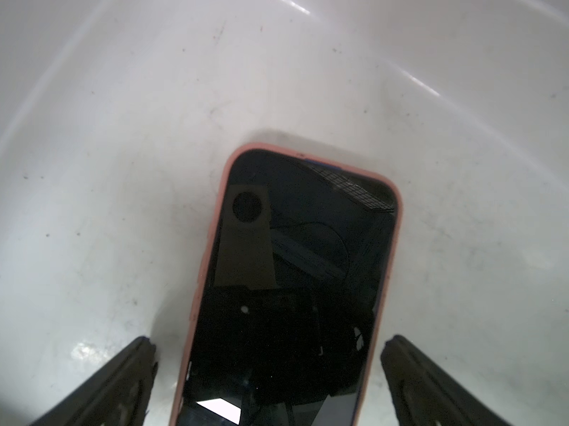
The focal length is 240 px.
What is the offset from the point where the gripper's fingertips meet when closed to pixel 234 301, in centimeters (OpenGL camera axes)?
(-1.6, 1.7, -0.1)

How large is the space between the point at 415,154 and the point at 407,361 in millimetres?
81

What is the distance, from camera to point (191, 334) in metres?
0.096

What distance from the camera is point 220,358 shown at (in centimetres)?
9.5

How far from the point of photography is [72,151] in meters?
0.090

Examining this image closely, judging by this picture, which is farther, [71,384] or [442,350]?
[442,350]

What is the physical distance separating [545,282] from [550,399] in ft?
0.184

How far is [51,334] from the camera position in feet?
0.295

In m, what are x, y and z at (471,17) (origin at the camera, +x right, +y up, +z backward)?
(0.077, 0.076, -0.103)

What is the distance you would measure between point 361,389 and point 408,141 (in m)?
0.106

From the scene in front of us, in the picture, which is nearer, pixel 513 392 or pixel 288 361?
pixel 288 361

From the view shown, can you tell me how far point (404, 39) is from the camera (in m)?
0.108

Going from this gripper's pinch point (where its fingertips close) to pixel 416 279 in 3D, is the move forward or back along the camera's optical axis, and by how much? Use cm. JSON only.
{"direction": "forward", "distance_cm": 2.1}

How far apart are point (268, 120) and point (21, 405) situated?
0.146 m

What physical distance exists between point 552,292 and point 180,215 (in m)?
0.184

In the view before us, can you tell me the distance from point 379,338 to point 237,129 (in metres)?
0.109

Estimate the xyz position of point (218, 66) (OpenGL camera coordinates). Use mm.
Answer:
(-28, 58, -99)

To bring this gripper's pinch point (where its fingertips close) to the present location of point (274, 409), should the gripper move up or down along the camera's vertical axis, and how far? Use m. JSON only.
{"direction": "down", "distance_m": 0.025}

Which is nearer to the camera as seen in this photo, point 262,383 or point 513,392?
point 262,383

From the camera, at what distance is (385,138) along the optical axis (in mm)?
111

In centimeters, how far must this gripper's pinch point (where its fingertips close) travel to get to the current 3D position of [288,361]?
1.1

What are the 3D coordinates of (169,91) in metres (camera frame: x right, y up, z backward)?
(-0.048, 0.047, -0.096)

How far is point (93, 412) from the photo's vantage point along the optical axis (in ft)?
0.197

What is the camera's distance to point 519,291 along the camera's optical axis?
4.92 inches

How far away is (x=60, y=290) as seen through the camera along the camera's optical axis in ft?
0.295
